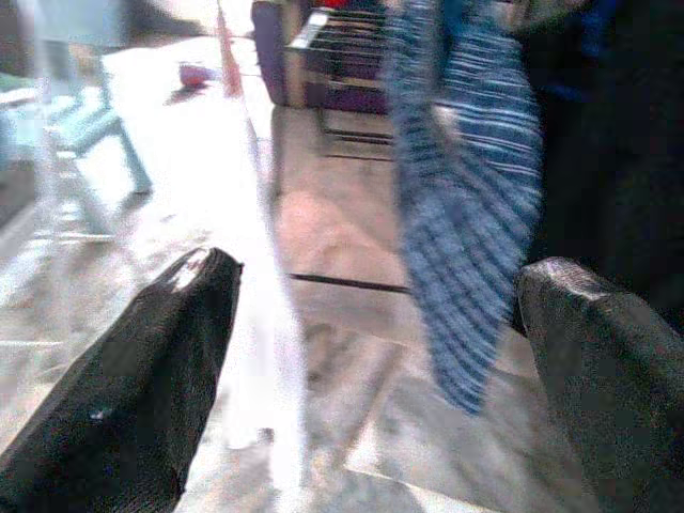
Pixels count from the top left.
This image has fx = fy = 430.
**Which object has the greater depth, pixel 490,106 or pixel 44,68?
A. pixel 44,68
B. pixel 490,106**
A

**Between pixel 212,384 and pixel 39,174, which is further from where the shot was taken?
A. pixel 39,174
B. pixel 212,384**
A

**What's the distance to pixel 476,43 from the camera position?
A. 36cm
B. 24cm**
A

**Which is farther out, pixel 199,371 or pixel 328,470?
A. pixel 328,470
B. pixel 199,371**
A

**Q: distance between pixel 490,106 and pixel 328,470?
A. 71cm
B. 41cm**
A

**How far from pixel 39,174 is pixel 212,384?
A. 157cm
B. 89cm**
B

